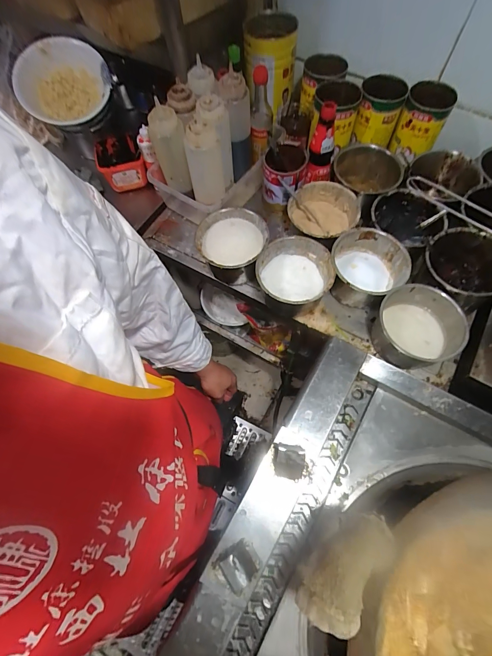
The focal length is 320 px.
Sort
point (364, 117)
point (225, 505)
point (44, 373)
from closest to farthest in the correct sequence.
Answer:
point (44, 373) → point (364, 117) → point (225, 505)

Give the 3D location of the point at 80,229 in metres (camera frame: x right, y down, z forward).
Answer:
(-0.129, -0.077, 0.249)

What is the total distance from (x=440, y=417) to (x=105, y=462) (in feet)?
1.96

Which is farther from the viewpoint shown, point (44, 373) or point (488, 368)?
point (488, 368)

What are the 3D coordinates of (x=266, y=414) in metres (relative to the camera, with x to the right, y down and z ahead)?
(0.092, 0.383, 1.418)

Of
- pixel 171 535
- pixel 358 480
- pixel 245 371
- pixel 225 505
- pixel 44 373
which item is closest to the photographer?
pixel 44 373

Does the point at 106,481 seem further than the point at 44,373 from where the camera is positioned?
Yes

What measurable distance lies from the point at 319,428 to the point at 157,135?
64.8 cm

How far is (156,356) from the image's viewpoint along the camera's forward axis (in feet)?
1.72

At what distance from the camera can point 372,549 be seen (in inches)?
14.10

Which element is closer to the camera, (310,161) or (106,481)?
(106,481)

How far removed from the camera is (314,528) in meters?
0.57

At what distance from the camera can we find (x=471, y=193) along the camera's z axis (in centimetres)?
66.9

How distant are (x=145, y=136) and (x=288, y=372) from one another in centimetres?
74.4

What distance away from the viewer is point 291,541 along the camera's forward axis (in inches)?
22.29

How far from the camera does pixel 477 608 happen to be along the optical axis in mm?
413

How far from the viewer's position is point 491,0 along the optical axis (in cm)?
57.9

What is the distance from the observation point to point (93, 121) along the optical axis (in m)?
0.80

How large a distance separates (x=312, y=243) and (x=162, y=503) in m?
0.54

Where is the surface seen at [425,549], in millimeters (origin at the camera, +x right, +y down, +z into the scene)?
(237, 293, 424)

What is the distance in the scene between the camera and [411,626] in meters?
0.40

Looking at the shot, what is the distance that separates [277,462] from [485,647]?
0.33 meters

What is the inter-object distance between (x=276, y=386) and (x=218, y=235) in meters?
0.90
